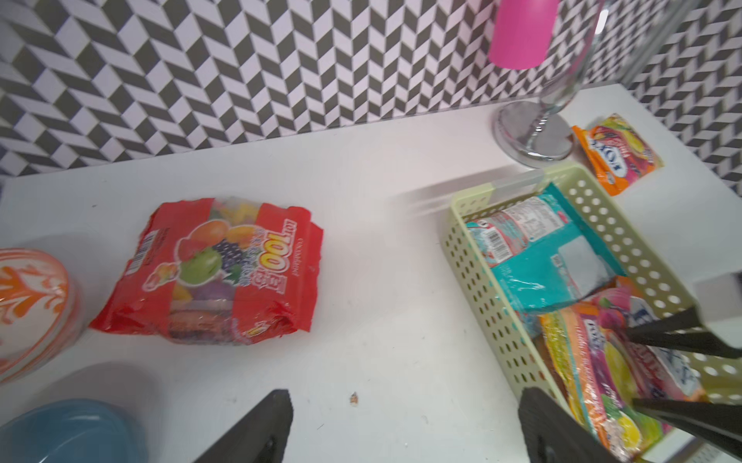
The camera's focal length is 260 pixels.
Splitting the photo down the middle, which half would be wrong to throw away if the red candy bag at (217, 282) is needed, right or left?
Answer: left
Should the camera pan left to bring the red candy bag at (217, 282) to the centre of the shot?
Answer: yes
